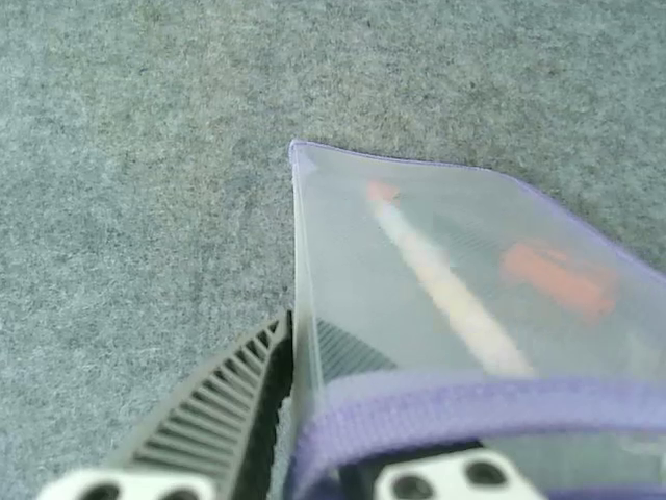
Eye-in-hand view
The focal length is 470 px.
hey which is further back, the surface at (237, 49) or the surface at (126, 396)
surface at (237, 49)
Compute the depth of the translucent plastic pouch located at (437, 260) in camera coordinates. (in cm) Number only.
23.8
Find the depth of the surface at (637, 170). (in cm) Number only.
28.0
